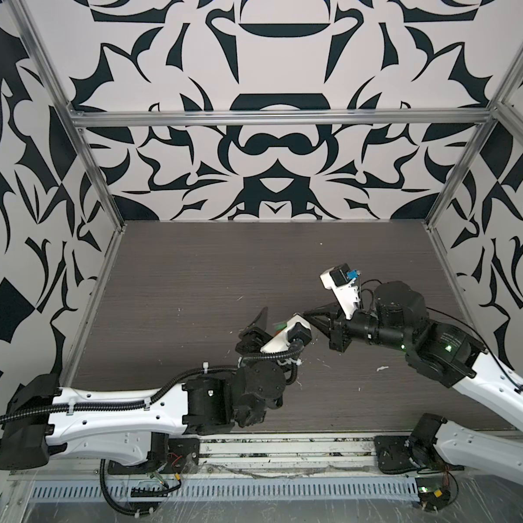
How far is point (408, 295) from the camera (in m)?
0.493
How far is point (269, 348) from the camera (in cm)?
58.4
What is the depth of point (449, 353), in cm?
47.8
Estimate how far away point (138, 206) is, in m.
1.212
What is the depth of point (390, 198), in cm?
120.2
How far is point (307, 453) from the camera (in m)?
0.762
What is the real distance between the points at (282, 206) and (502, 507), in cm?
98.8
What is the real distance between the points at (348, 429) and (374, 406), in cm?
8.9
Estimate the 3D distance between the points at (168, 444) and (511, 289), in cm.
95.6
